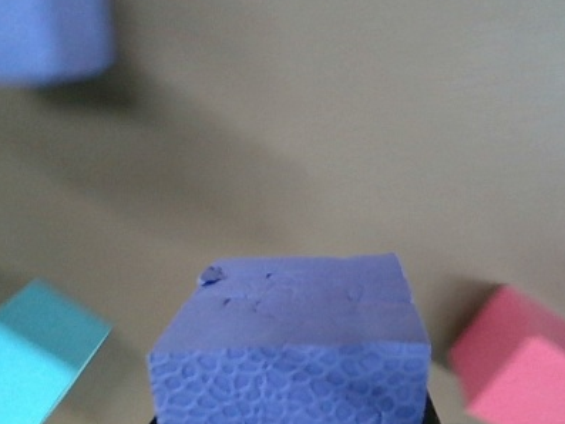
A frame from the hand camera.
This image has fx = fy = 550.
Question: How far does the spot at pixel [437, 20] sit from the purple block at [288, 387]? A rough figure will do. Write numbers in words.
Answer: Nine inches

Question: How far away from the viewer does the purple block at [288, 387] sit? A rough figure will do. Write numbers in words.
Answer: Five inches

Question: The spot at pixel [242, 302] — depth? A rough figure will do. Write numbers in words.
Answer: Six inches

